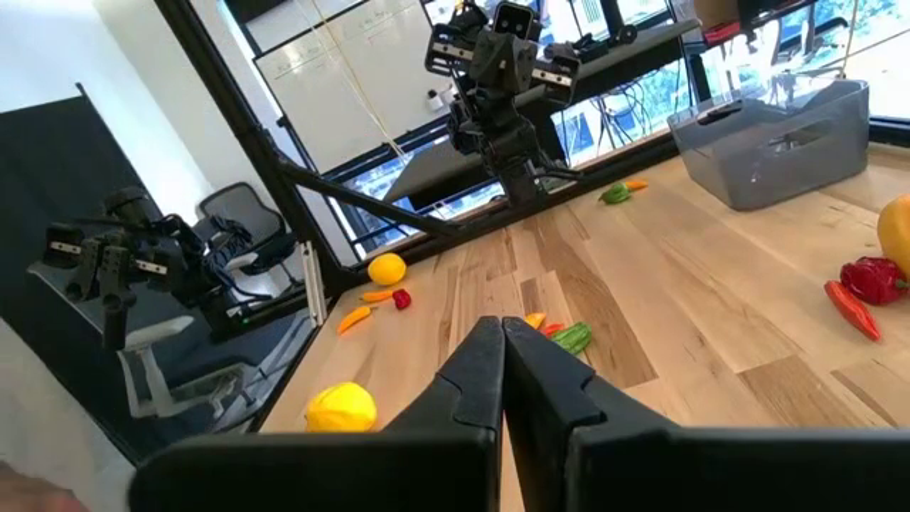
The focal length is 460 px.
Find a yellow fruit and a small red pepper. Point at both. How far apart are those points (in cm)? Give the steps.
Yellow fruit: at (343, 406), depth ≈ 39.4 cm
Small red pepper: at (873, 278), depth ≈ 29.9 cm
Difference in the image plane ≈ 38.8 cm
Depth difference = 39.4 − 29.9 = 9.5 cm
Distance = √(difference in the image plane² + depth difference²) = √(38.8² + 9.5²) = 39.9 cm
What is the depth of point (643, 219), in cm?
56.4
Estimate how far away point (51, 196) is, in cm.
223.1
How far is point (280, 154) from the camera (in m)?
0.746
